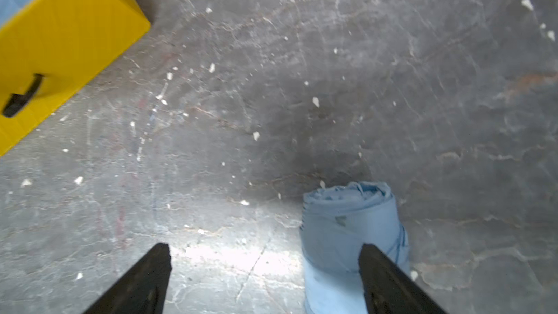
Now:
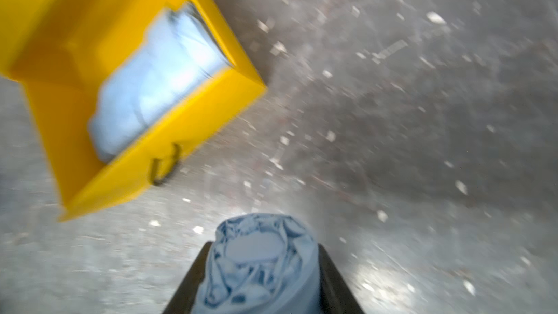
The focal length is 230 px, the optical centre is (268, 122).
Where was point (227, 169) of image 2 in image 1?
[112, 112]
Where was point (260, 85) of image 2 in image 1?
[140, 18]
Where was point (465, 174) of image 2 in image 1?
[319, 90]
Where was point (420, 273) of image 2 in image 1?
[287, 181]
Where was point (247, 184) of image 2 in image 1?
[133, 124]
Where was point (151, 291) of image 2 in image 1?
[21, 261]
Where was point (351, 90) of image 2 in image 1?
[229, 24]
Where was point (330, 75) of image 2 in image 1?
[211, 11]
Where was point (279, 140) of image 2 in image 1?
[164, 77]
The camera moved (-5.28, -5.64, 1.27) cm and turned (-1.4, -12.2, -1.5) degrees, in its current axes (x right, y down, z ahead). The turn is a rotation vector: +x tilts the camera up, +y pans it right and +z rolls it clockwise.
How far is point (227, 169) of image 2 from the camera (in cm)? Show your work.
Match in image 1: (112, 112)
Lens distortion: small
Without the rotation = (112, 112) rotated by (1.4, 12.2, 1.5) degrees = (175, 105)
Disparity in y = 105 - 169 = -64 px
Pixels from centre = 105 - 122 = -17 px
Depth = (focal length * move down - pixels from centre * move ahead) / disparity = (230 * (-5.64) - (-17) * 1.27) / (-64) = (-1297.2 - (-21.59)) / (-64) = -1275.61 / (-64) = 19.9 cm
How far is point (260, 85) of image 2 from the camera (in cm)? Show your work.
Match in image 1: (140, 18)
Lens distortion: small, but non-square pixels can throw off triangulation
Depth by eye ≈ 18.4 cm
